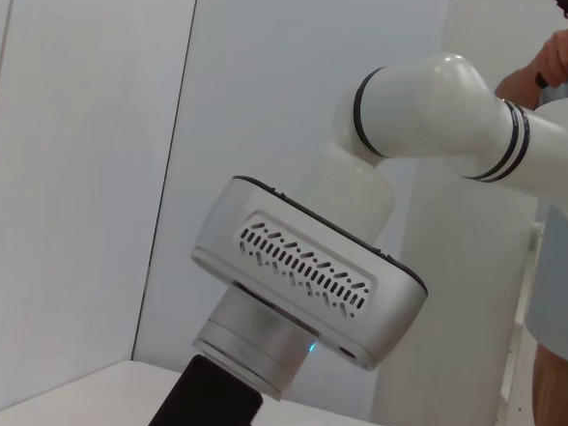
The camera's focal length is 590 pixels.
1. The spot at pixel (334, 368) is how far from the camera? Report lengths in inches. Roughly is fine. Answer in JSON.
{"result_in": 35}
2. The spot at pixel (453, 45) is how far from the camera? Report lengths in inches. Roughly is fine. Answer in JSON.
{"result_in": 71}
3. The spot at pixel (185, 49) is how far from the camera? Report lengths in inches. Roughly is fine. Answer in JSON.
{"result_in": 36}
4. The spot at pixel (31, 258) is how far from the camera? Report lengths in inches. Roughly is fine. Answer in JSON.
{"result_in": 25}
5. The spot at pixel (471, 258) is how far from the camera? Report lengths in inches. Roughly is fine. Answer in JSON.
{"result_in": 70}
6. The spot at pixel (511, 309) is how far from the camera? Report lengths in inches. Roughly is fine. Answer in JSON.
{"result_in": 70}
